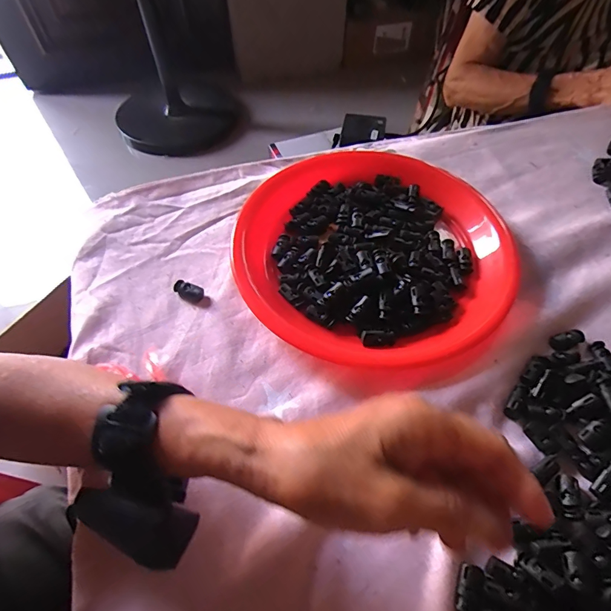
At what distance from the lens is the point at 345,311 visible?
0.34m

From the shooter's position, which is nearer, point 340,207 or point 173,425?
point 173,425

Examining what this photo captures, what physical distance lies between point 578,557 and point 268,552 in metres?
0.19

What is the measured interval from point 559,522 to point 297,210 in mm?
336

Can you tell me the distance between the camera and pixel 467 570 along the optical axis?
0.813ft

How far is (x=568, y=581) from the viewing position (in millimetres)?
236

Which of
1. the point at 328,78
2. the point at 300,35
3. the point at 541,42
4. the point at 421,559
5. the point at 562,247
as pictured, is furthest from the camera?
the point at 300,35

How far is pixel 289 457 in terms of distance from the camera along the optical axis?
0.19 meters

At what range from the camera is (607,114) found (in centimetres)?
52.3

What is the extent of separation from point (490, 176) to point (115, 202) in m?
0.42

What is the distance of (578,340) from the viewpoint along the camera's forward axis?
33.7cm

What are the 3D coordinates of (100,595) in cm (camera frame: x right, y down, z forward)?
(-12.5, 17.7, 24.3)

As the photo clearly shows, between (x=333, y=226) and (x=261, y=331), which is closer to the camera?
(x=261, y=331)

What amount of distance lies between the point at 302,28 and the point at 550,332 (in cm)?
176.7

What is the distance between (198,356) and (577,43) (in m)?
0.76

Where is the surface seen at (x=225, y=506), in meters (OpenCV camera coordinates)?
(-0.055, 0.138, 0.274)

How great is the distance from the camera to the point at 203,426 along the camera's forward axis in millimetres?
204

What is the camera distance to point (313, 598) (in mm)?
244

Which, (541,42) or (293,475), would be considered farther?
(541,42)

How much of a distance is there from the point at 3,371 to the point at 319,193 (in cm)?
31.5

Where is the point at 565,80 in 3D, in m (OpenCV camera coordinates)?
(0.385, -0.334, 0.591)

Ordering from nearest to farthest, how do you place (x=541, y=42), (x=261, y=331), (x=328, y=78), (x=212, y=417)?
(x=212, y=417) < (x=261, y=331) < (x=541, y=42) < (x=328, y=78)

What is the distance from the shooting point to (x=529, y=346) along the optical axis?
33.4cm
